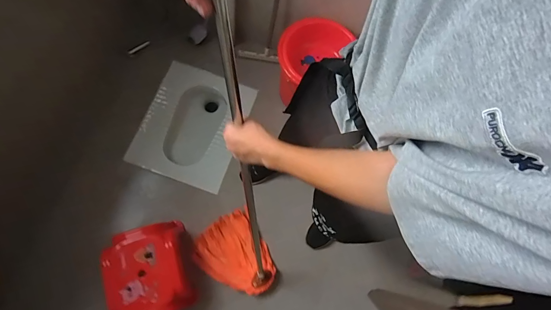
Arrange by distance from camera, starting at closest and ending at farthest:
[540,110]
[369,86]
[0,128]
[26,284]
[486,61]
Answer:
[540,110]
[486,61]
[369,86]
[26,284]
[0,128]

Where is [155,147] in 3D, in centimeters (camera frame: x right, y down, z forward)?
(-57.3, -3.6, 151.3)

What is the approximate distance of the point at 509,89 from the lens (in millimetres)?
200

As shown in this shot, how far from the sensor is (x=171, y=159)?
1455mm

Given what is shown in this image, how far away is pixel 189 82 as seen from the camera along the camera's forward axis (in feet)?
5.056

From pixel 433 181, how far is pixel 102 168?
1.560 metres

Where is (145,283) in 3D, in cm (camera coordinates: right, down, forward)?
(-45.4, 44.7, 110.4)

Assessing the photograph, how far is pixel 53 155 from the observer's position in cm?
162.5

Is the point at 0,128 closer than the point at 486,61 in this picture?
No

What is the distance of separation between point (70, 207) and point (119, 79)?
67.6 cm

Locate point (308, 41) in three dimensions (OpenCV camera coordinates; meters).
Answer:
(0.141, -0.484, 1.351)

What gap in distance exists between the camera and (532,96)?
19.1 centimetres

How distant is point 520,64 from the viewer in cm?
19.3

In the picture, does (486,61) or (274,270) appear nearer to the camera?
(486,61)

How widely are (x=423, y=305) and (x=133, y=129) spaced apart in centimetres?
165.5

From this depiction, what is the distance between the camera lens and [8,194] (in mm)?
1259

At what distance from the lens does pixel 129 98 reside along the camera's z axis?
173.4 centimetres

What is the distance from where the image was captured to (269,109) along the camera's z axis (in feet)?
5.219

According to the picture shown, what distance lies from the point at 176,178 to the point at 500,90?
1.376 m

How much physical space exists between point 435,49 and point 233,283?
1238mm

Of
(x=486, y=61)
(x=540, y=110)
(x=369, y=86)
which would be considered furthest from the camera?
(x=369, y=86)

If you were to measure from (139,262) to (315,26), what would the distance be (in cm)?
114.7

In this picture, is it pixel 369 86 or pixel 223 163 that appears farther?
pixel 223 163
